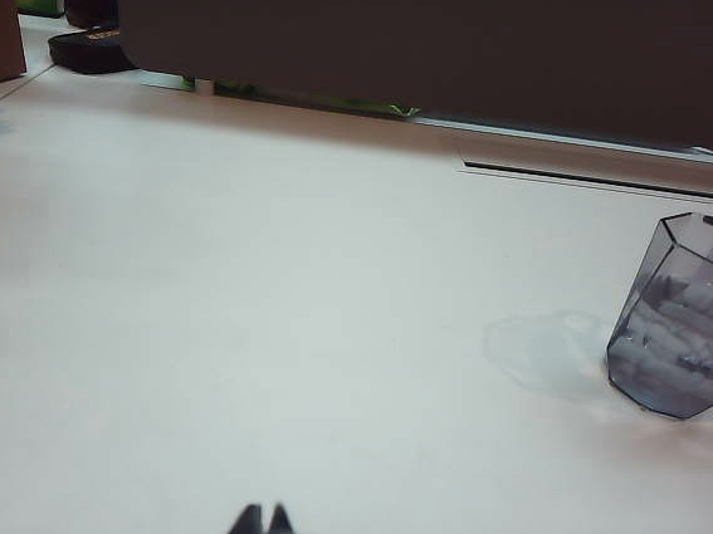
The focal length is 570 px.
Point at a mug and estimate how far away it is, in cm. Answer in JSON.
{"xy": [668, 321], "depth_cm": 32.1}
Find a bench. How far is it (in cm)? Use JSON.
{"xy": [223, 323], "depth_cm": 36.6}
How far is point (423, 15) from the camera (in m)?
0.688
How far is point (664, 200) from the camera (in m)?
0.654
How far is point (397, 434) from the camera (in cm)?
30.8
